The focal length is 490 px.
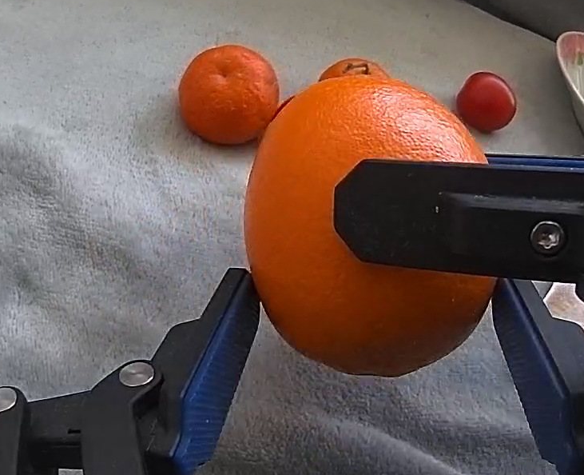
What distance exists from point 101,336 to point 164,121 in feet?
0.301

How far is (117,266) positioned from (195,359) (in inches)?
2.99

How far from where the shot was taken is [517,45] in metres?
0.324

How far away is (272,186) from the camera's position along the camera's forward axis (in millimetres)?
104

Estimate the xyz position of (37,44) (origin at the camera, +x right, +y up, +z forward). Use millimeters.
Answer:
(-121, 81, 191)

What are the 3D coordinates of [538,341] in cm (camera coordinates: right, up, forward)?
(4.5, -2.1, 8.3)

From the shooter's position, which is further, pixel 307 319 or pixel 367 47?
pixel 367 47

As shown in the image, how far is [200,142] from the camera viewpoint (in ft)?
0.623

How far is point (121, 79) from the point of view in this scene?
0.639 ft

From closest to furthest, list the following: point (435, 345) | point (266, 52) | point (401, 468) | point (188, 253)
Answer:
point (435, 345), point (401, 468), point (188, 253), point (266, 52)

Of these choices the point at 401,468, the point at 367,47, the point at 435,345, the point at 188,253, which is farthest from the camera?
the point at 367,47

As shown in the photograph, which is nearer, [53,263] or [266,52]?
[53,263]

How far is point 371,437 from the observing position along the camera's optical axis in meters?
0.141

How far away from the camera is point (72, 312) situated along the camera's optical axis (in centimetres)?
13.9

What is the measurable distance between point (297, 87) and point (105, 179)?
0.346 feet

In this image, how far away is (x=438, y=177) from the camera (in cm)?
7.5

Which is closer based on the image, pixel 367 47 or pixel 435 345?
pixel 435 345

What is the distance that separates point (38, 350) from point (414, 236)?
4.45 inches

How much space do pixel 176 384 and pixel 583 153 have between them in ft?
0.946

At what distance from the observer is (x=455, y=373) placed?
0.162 metres

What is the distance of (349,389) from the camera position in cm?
15.1

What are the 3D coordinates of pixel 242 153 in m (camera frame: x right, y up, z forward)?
(-0.020, 0.033, 0.193)

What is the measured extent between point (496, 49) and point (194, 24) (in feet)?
0.699
